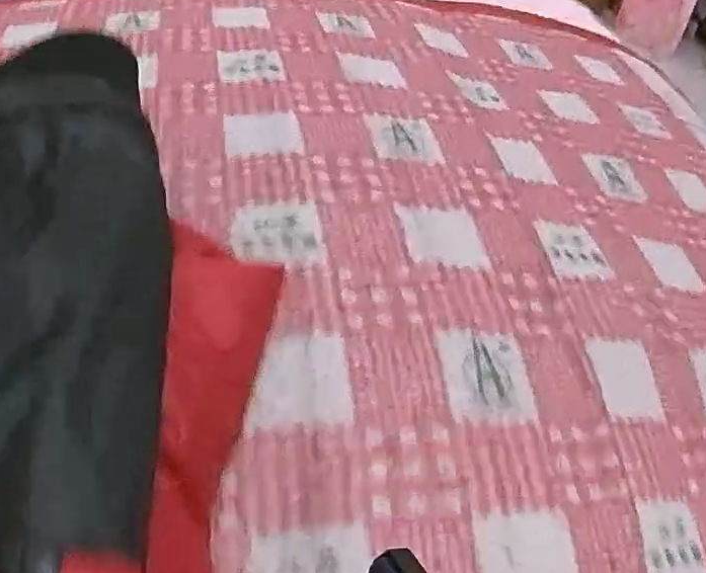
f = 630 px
the spot at pixel (422, 538) distance from lens: 205 millimetres.
the spot at pixel (619, 503) z-depth: 233 millimetres.
distance camera to the spot at pixel (616, 477): 241 millimetres.
nearer the camera, the spot at pixel (301, 563) or the spot at pixel (51, 7): The spot at pixel (301, 563).
the spot at pixel (616, 477) to the spot at pixel (422, 538) straight line: 96 millimetres.
measured depth of the spot at pixel (286, 6): 471 millimetres.
real distance the spot at pixel (301, 563) to the spot at pixel (51, 7): 462 millimetres.
